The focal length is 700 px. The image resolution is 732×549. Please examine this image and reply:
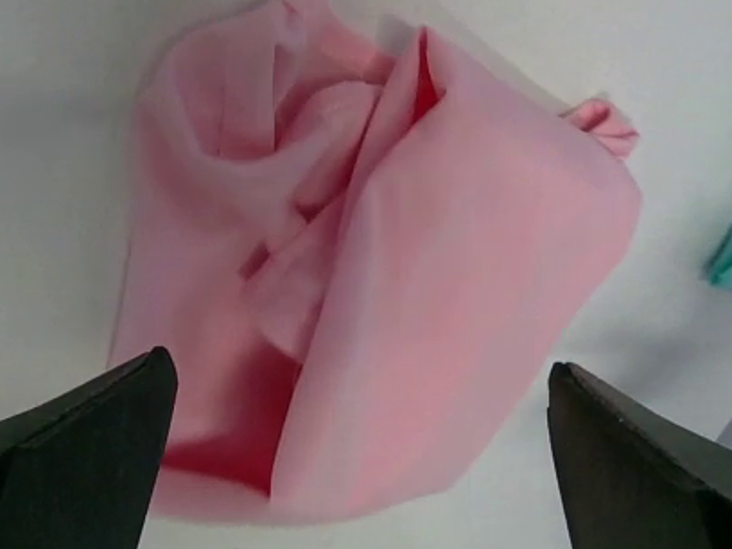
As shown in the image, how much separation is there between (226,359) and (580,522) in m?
0.17

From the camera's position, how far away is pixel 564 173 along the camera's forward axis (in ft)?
0.94

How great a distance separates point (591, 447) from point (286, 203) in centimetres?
14.6

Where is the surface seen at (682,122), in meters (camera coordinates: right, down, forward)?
(0.171, -0.082, 0.373)

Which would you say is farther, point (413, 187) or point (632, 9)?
point (632, 9)

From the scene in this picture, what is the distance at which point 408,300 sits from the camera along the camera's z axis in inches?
10.25

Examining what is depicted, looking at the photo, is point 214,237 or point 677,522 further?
point 214,237

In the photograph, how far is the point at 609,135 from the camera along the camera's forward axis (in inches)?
13.01

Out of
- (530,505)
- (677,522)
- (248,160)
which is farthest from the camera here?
(530,505)

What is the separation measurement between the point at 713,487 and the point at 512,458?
0.40 m

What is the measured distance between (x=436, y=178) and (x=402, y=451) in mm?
129

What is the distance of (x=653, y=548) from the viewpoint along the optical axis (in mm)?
90

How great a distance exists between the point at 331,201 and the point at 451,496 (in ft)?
0.88

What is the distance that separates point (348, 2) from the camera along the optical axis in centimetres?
23.4

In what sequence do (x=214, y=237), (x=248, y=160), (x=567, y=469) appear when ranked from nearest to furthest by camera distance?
1. (x=567, y=469)
2. (x=248, y=160)
3. (x=214, y=237)

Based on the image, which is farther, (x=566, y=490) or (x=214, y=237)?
(x=214, y=237)

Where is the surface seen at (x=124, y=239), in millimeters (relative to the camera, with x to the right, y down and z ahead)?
(-79, -11, 234)

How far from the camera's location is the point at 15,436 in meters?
0.10

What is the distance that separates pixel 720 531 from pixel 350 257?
17.8 centimetres

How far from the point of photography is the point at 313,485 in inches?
10.86

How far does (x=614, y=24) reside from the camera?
1.007 ft

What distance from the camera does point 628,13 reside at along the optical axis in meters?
0.31

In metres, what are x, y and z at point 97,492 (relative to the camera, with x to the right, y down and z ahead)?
(-0.043, 0.035, 0.113)
